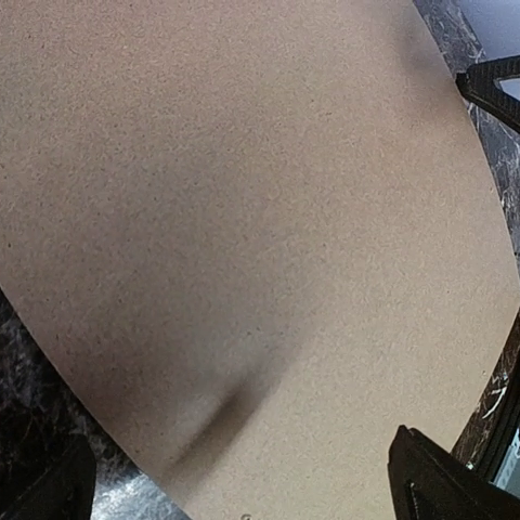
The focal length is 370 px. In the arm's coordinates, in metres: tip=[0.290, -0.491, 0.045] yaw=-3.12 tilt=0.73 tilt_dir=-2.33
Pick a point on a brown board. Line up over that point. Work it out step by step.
Brown board: at (230, 206)
Where the gripper would land: (206, 433)
Gap right in the picture ~ 0.010 m
Gap up in the picture ~ 0.074 m
Picture right, in the arm's axes = (cos(yaw), sin(yaw)) = (cos(-3.12), sin(-3.12)) = (-1.000, -0.022)
Picture up, in the arm's axes = (-sin(yaw), cos(yaw)) = (0.022, -1.000)
Move = gap right * picture right + gap up * picture up = 0.010 * (-1.000, -0.022) + 0.074 * (0.022, -1.000) = (-0.008, -0.074) m
Target = tip + move = (0.290, -0.491) + (-0.008, -0.074) = (0.282, -0.565) m
Distance to move = sqrt((-0.008)**2 + (-0.074)**2) = 0.074 m
Lined up already (within 0.02 m)? 0.074 >= 0.02, so no
